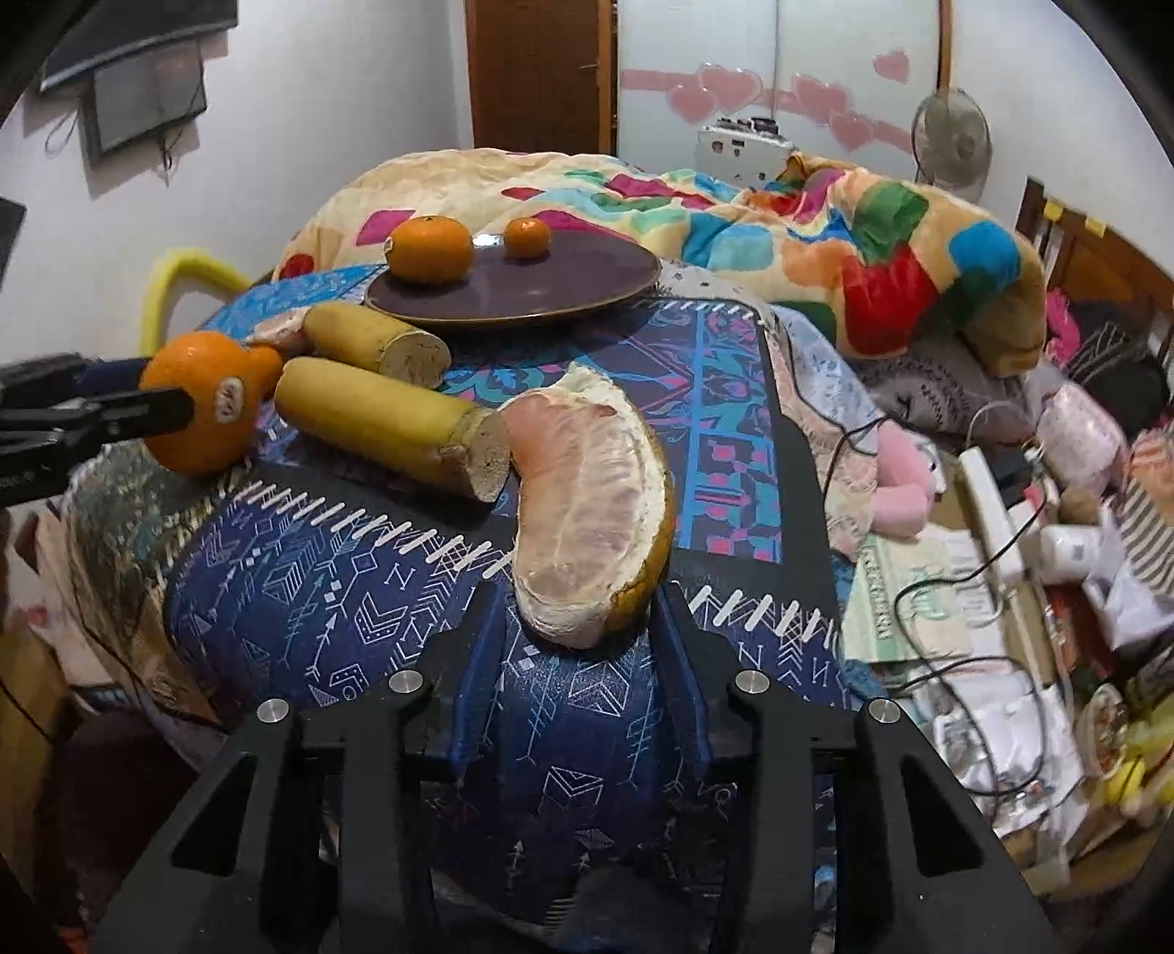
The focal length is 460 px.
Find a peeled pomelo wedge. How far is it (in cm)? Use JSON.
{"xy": [596, 508], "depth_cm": 13.0}
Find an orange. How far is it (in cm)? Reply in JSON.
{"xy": [430, 249], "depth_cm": 26.1}
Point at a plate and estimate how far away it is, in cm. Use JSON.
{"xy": [588, 269], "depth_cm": 29.8}
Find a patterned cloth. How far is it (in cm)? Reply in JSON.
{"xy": [882, 260], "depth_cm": 45.5}
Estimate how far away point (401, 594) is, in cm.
13.0
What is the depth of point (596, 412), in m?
0.154
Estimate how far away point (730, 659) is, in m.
0.083
